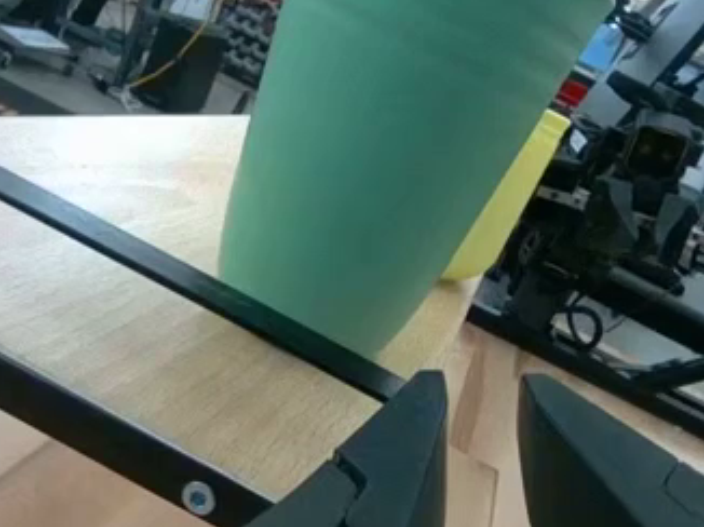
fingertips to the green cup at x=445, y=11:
9.8 centimetres.
